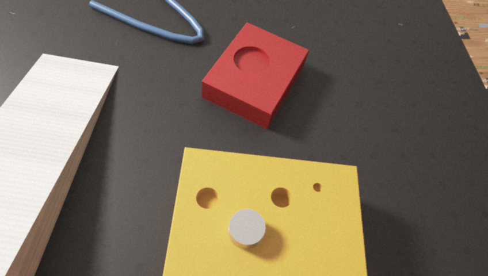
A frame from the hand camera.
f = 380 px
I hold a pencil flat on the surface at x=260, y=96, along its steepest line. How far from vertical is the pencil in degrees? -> 90 deg
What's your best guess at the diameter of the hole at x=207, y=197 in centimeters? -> 1.1 cm
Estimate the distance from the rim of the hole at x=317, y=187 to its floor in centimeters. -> 0.3 cm
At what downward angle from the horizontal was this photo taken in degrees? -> 59 deg
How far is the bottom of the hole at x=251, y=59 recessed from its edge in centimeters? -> 0.3 cm
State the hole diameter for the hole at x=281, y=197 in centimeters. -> 1.0 cm
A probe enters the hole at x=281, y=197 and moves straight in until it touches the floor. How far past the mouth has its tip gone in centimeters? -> 0.8 cm
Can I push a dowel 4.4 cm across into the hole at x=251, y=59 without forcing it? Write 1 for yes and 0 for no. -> 0
